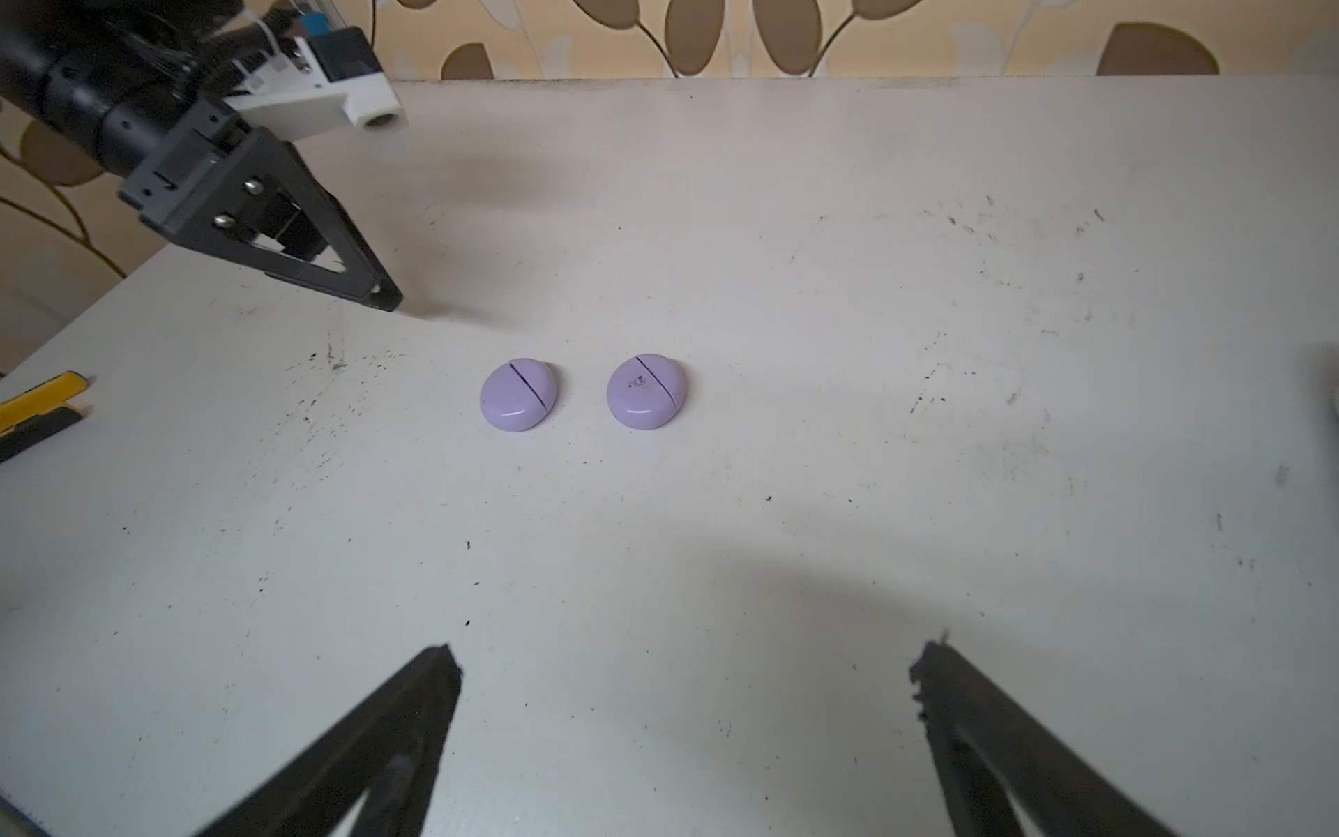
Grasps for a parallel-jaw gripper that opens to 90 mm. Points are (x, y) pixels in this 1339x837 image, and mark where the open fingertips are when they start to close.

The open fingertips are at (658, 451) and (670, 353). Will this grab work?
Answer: Yes

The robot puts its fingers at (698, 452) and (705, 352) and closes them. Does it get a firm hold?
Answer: No

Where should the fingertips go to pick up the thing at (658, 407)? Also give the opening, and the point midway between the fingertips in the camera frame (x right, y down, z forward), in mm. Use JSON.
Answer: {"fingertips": [[596, 418], [700, 379]], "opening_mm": 71, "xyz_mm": [-24, -4, 305]}

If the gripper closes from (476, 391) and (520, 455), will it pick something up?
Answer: No

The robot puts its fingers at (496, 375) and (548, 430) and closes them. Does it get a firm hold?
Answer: Yes

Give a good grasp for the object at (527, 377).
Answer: [[476, 435], [567, 370]]

